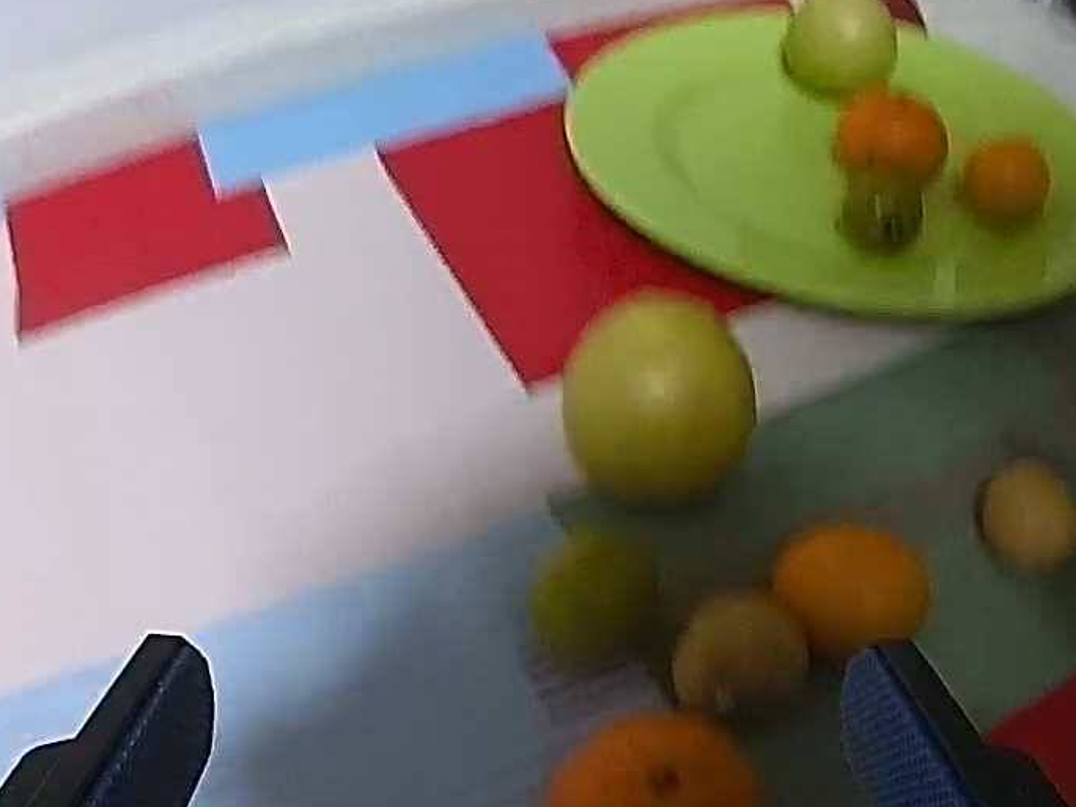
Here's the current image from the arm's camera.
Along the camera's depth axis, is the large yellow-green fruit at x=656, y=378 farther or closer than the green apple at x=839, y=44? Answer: Closer.
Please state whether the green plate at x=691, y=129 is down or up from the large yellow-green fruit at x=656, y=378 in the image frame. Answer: Up.
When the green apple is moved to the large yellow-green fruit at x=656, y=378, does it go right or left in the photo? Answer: Left.
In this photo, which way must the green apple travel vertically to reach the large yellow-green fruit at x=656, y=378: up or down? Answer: Down.
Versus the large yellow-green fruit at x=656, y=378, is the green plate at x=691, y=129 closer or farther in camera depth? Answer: Farther.
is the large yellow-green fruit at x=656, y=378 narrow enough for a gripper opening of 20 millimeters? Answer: No.
